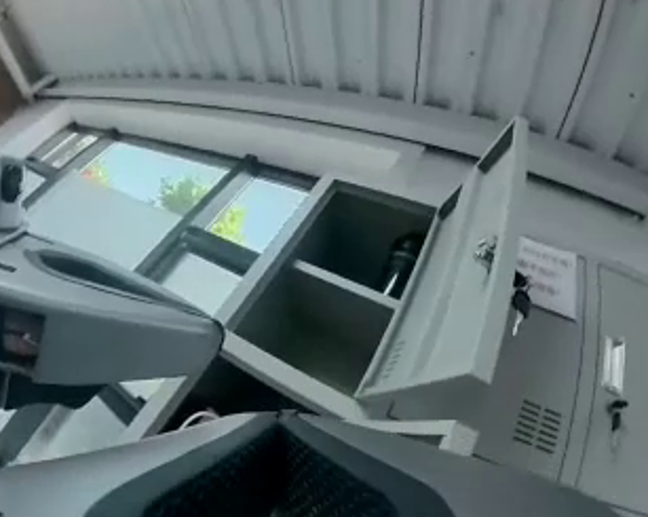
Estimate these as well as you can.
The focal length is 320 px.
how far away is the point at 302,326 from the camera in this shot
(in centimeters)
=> 87.0cm
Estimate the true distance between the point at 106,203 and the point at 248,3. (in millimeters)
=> 1612mm
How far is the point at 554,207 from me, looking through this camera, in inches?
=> 49.4in
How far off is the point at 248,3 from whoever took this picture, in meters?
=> 1.439m
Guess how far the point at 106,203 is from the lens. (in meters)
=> 1.923m
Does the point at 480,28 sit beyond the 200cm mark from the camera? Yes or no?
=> No
